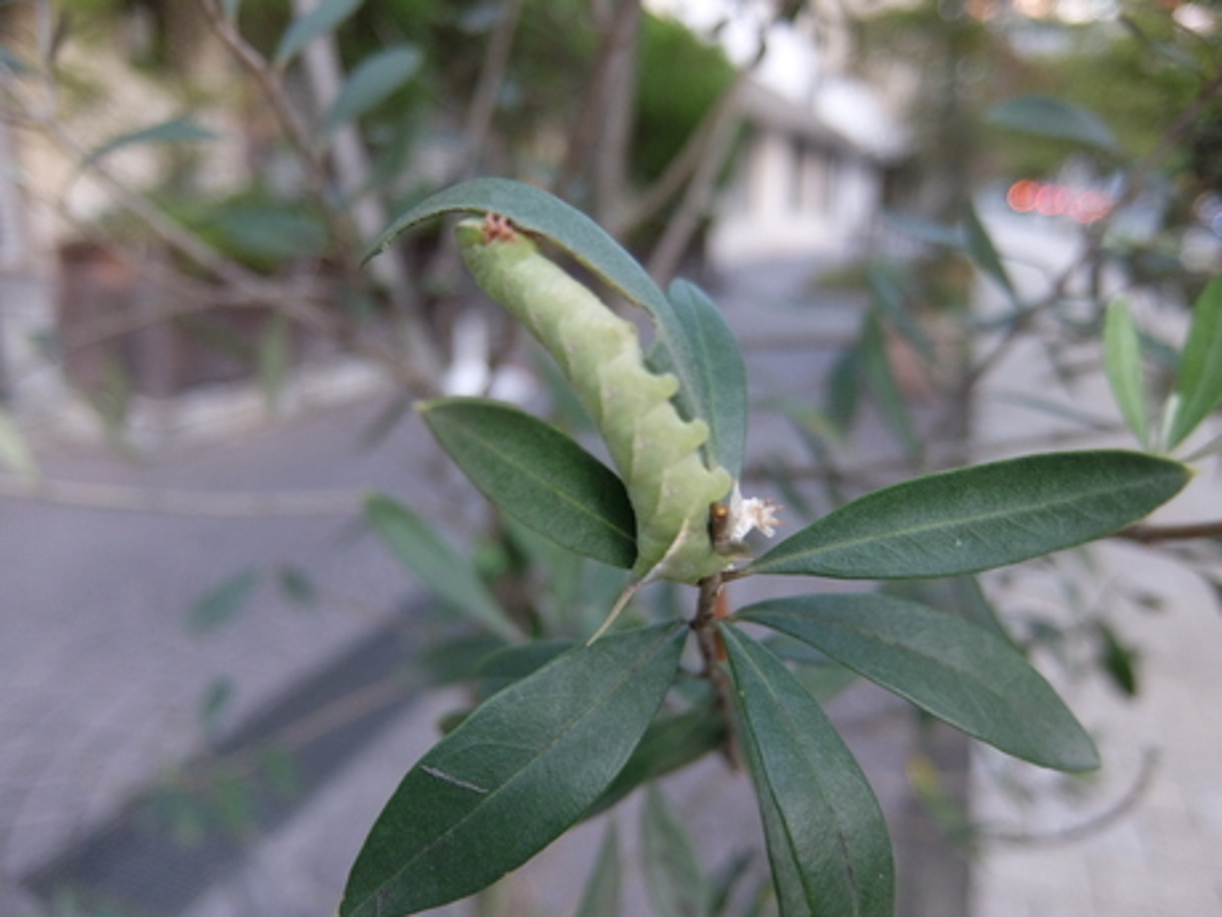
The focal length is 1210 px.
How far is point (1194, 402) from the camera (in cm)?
17.9
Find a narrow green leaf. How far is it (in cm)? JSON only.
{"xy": [978, 519], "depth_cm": 15.5}
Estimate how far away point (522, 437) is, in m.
0.164
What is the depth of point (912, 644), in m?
0.165
